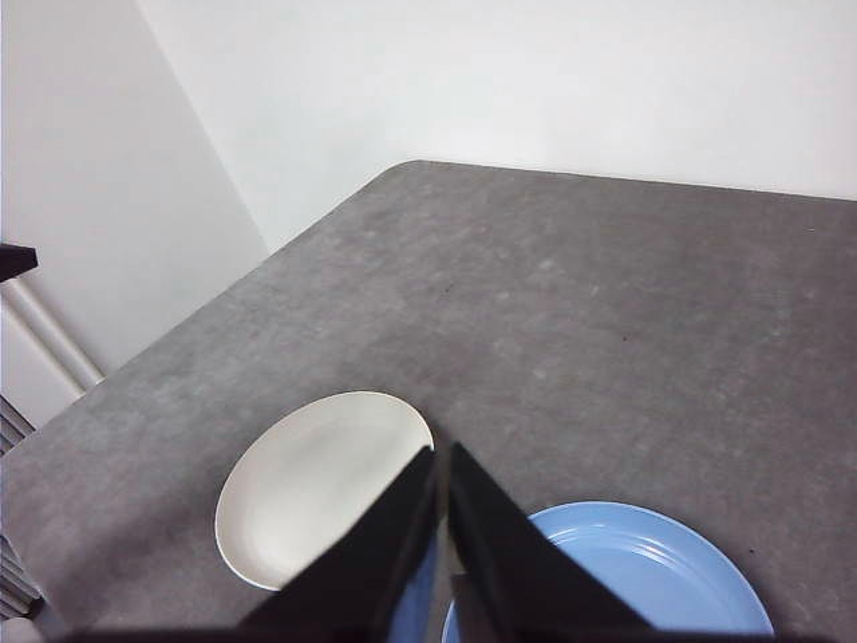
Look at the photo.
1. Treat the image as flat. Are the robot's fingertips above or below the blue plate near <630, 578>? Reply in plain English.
The robot's fingertips appear above the blue plate near <630, 578> in the image.
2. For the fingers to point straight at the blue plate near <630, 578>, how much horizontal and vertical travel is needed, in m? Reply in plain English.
Pointing the fingers straight at the blue plate near <630, 578> calls for a shift of 0.129 metres right and 0.240 metres down.
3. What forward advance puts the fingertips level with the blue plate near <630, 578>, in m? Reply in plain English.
The approach depth from the fingertips to the blue plate near <630, 578> is about 0.215 metres.
